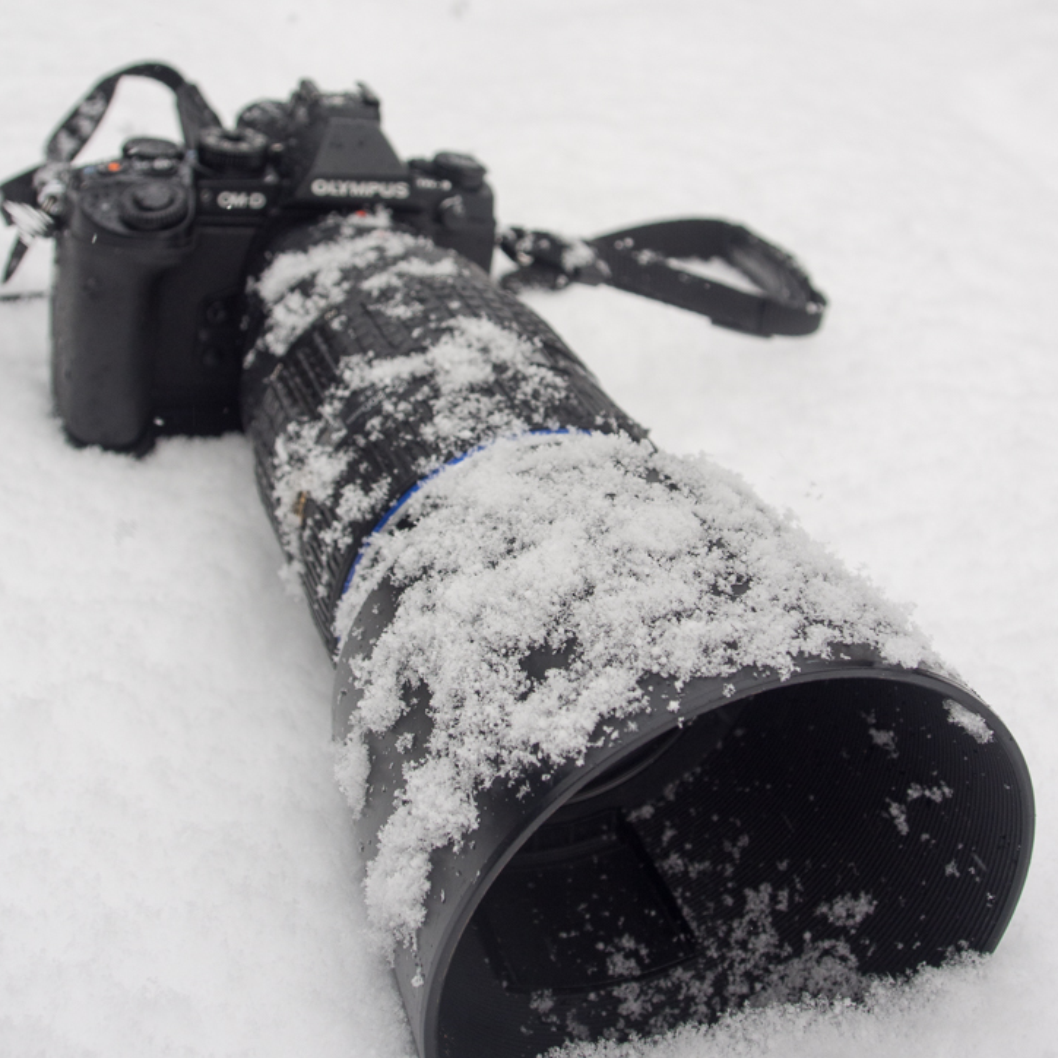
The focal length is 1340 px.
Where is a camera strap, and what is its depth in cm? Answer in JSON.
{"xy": [670, 272], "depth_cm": 46.5}
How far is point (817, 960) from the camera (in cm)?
28.9
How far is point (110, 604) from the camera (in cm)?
36.1
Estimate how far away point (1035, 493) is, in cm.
43.2
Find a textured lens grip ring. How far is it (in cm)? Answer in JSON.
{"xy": [389, 389], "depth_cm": 32.8}
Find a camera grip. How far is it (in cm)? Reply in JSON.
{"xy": [105, 338], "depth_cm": 39.1}
